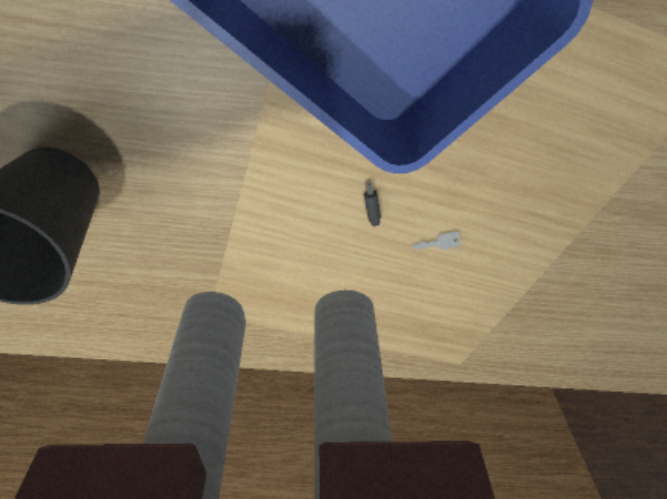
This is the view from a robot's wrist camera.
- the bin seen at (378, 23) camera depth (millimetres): 274
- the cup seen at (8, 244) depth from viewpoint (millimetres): 323
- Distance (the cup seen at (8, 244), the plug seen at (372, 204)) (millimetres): 278
